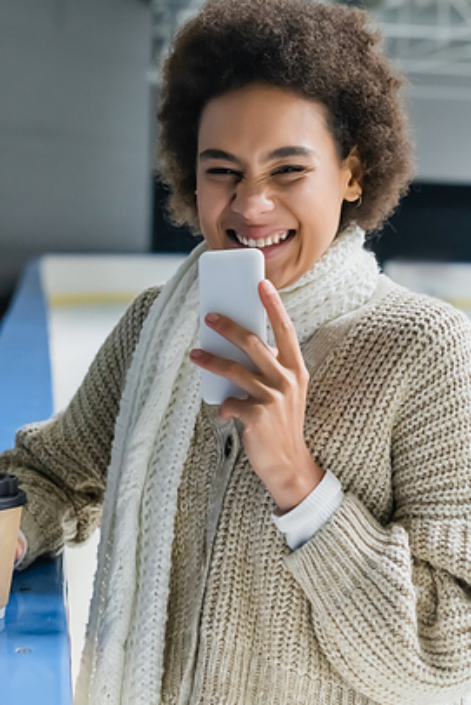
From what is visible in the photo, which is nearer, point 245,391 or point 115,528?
point 245,391

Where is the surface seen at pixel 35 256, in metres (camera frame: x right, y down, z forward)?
(-2.55, -1.24, 15.29)

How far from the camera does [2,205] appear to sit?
15.4 metres

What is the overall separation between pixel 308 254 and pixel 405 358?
16cm

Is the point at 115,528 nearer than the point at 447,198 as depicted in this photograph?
Yes

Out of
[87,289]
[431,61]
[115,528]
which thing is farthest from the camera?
[431,61]

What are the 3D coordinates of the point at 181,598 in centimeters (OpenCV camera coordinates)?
(-5, 24, 122)

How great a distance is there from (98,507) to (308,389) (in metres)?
0.47

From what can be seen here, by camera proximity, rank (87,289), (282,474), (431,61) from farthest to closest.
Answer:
(431,61)
(87,289)
(282,474)

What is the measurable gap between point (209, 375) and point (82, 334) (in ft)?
29.2

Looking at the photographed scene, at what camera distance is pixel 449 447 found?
41.9 inches

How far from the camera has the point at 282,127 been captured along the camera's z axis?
115 cm

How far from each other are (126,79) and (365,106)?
14.7 meters

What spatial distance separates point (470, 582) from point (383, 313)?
263 millimetres

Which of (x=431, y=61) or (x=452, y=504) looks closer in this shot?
(x=452, y=504)

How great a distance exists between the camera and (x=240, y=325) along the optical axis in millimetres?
1069

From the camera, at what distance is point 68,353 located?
841cm

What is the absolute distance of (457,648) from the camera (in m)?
1.05

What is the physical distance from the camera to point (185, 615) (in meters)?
1.20

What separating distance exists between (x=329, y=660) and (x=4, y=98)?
48.8 ft

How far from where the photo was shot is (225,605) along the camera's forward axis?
1.15 meters

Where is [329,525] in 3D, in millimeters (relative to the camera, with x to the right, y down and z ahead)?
(81, 148, 1039)

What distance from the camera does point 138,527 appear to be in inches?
49.2
